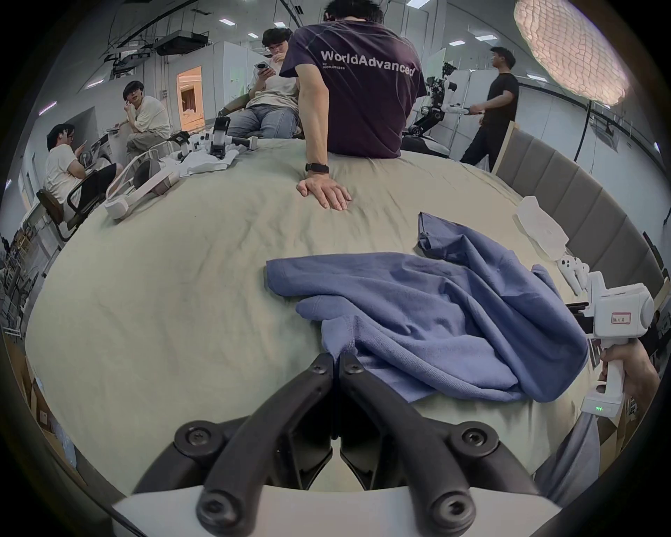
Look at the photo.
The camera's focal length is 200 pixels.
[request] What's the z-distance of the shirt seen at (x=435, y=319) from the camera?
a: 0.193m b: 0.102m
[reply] a
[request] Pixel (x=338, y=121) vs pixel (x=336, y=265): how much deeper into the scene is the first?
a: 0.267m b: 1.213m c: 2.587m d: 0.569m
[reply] a
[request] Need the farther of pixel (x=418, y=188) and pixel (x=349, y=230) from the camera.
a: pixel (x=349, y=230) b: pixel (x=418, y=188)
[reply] b
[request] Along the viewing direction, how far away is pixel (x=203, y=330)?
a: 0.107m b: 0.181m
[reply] b
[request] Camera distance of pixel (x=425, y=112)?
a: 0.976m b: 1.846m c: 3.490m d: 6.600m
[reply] b
